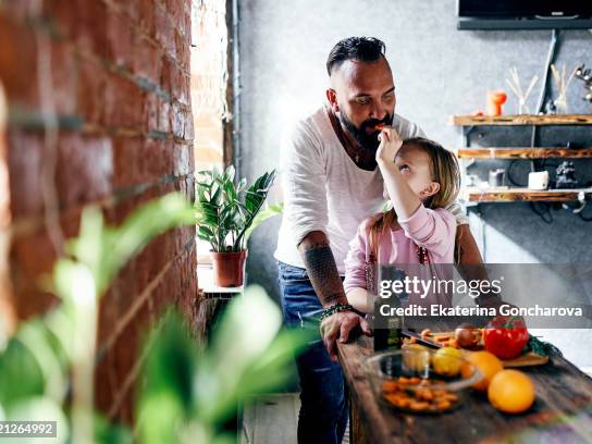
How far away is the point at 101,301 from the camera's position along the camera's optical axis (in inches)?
28.0

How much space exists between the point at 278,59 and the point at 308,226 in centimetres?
184

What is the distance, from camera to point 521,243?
3.78m

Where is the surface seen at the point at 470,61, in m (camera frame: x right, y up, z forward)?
(1.02, 0.94, 3.65)

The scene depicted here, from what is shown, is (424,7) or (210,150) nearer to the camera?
(210,150)

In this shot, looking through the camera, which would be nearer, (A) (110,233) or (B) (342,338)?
(A) (110,233)

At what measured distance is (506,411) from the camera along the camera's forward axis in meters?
1.08

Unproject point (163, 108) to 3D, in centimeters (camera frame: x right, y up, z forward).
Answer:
(-26, 22, 123)

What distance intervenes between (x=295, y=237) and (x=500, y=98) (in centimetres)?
200

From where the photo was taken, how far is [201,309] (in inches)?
80.1

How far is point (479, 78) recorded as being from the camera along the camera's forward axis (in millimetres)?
3671

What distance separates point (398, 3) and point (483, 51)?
22.6 inches

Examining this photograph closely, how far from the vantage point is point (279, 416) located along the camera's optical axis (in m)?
3.41

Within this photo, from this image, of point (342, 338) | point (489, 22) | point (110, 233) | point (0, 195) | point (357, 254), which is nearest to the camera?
point (0, 195)

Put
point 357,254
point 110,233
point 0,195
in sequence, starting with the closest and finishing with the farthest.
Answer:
point 0,195 → point 110,233 → point 357,254

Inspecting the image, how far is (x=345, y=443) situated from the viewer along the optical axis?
307cm

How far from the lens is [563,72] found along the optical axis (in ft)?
12.0

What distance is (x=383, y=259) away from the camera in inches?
76.3

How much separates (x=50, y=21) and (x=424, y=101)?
10.7 ft

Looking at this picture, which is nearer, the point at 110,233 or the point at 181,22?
the point at 110,233

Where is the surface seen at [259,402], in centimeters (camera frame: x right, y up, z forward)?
(-21, -103, 361)

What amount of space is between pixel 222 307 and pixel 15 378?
169cm

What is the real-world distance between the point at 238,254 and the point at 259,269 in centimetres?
133
